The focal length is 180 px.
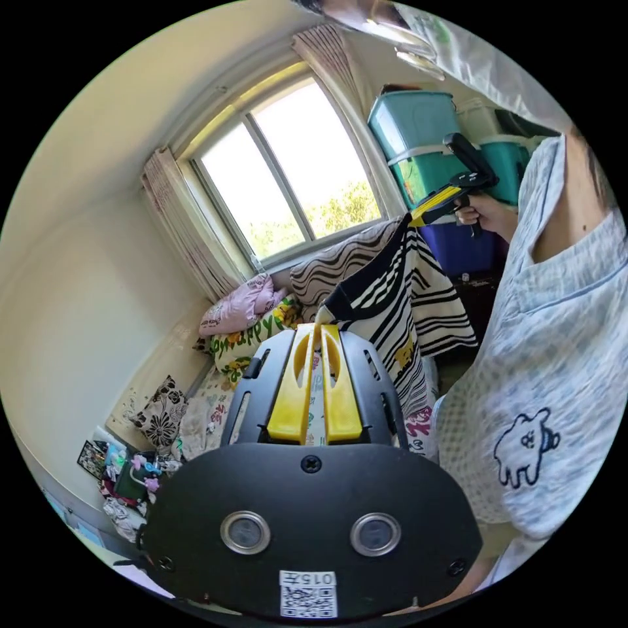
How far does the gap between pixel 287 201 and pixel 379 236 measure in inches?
35.67

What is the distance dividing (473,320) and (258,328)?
143.0cm

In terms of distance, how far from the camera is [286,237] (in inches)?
64.54

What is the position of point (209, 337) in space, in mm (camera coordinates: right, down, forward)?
(-1123, 174, 1698)

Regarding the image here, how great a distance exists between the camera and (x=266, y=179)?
1309 millimetres

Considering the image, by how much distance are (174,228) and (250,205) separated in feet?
2.613

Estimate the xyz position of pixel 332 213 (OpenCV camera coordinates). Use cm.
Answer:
(12.6, -92.1, 142.1)

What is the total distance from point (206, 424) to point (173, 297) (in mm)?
1422

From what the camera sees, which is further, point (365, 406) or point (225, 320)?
point (225, 320)

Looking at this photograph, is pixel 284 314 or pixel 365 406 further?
pixel 284 314

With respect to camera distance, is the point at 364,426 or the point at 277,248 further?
the point at 277,248

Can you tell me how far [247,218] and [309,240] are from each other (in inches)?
26.54

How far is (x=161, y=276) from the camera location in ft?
5.140

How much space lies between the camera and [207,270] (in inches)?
64.79

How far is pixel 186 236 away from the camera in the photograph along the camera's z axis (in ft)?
4.538

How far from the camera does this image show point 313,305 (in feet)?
4.708

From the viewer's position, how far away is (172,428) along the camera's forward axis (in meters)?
1.072

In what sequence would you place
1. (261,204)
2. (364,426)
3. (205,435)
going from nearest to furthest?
(364,426) → (205,435) → (261,204)

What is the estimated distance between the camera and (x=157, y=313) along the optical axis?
148.6 cm

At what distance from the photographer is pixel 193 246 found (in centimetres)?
145.9

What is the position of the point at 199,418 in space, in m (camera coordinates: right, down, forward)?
(-0.931, 0.766, 1.151)

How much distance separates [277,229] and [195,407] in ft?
5.788

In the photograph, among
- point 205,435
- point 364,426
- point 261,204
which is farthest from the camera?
point 261,204
